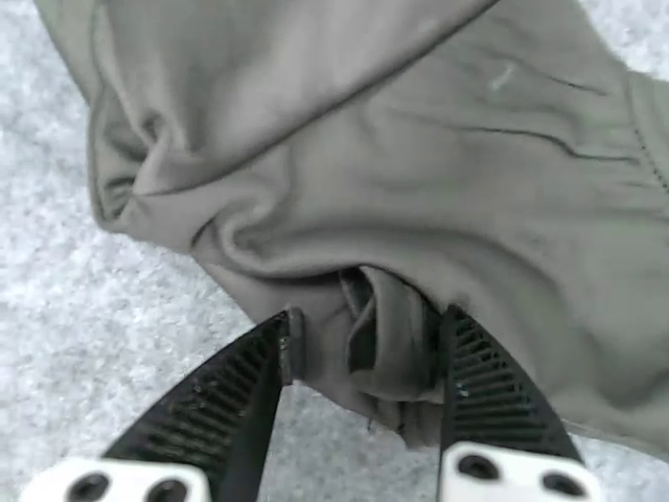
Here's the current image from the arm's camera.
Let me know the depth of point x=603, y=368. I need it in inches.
about 6.0 inches

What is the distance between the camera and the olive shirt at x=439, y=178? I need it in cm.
about 14.4 centimeters

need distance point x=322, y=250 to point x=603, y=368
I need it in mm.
about 101 millimeters

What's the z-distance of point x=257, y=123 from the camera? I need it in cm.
about 12.2 centimeters

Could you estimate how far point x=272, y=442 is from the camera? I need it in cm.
about 15.2 centimeters

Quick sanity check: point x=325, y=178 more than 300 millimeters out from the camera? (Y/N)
N

